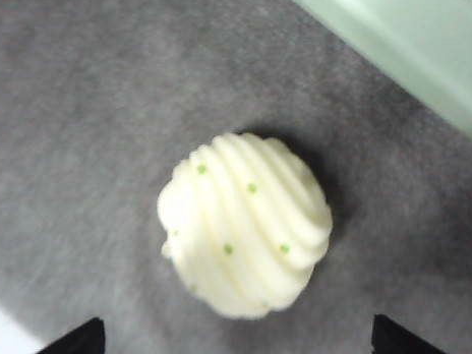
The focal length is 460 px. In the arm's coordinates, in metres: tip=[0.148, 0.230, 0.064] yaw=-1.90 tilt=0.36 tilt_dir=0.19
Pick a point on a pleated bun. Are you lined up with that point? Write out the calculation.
Pleated bun: pixel (245, 225)
Where the gripper would land: (250, 316)
Error right in the picture ≈ -0.001 m
Error up in the picture ≈ 0.028 m
Picture right, in the arm's axes = (cos(yaw), sin(yaw)) = (cos(-1.90), sin(-1.90)) = (-0.323, -0.946)
Picture up, in the arm's axes = (-sin(yaw), cos(yaw)) = (0.946, -0.323)
Move = error right · picture right + error up · picture up = -0.001 · (-0.323, -0.946) + 0.028 · (0.946, -0.323) = (0.027, -0.008) m
Goal = tip + move = (0.148, 0.230) + (0.027, -0.008) = (0.175, 0.222) m
Length of the move = √(0.027² + (-0.008)²) = 0.028 m
Lined up (within 0.02 m)? 0.028 ≥ 0.02, so no
